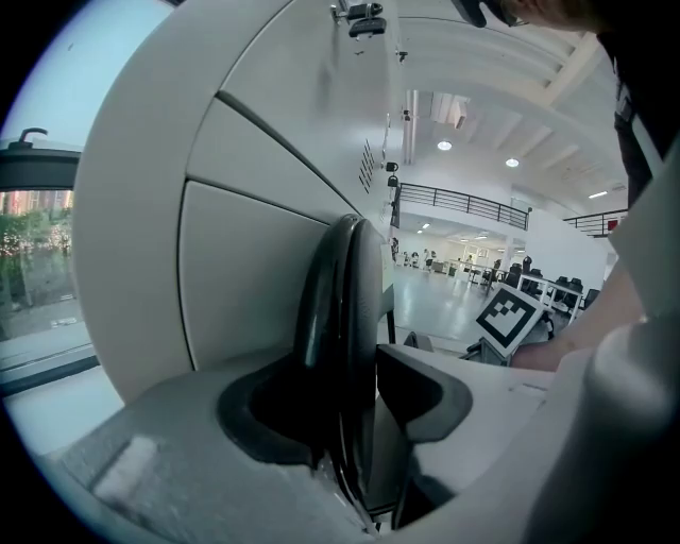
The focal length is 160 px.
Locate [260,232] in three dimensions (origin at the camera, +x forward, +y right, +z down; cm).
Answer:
(6.8, -3.8, -1.6)

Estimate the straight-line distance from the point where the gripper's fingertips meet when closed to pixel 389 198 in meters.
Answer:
0.552

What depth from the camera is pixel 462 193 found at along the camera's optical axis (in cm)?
554.4

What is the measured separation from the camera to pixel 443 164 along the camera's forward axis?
18.118 ft

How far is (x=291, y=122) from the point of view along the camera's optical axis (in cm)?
6.1

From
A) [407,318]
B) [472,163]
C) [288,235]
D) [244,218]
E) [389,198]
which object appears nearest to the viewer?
[244,218]

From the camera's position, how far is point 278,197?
7.2 cm

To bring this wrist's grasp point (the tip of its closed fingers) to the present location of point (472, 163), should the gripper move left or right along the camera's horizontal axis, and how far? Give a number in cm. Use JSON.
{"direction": "right", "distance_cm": 550.3}

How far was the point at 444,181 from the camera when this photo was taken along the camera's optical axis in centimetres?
571.4

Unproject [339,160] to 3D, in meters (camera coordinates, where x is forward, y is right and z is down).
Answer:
(0.121, -0.003, -0.090)

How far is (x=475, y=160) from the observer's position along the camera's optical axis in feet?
16.355

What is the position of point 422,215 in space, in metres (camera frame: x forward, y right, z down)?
(6.380, 3.405, -2.279)

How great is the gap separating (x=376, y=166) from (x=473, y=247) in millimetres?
8163

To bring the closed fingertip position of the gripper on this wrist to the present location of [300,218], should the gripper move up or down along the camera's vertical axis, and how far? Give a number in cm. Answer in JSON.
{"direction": "up", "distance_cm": 8.3}

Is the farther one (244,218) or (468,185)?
(468,185)

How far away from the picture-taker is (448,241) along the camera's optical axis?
674.0 cm

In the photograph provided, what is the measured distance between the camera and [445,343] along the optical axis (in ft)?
3.717

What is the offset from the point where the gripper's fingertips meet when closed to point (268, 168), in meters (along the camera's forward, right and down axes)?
(-0.050, -0.041, -0.097)

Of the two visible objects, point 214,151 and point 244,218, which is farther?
point 244,218

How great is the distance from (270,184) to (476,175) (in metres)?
8.588

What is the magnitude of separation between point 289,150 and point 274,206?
0.030 m

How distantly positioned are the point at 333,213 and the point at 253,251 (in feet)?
0.279

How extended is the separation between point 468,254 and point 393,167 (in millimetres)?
7764

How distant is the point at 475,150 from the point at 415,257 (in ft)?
18.763

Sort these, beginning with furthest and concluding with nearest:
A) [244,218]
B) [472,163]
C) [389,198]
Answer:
[472,163] → [389,198] → [244,218]

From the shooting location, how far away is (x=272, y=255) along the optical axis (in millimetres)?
79

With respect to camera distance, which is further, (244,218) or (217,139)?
(244,218)
